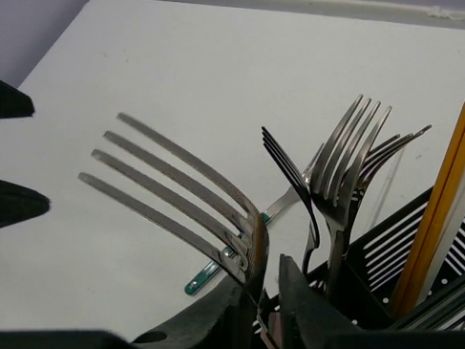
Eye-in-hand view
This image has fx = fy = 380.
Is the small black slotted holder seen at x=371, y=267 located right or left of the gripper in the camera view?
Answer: Right
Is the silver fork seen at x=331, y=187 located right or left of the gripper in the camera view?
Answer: Right
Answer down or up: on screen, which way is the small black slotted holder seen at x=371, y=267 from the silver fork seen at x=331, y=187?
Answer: Down
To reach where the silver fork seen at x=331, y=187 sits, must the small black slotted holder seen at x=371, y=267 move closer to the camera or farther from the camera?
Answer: Closer
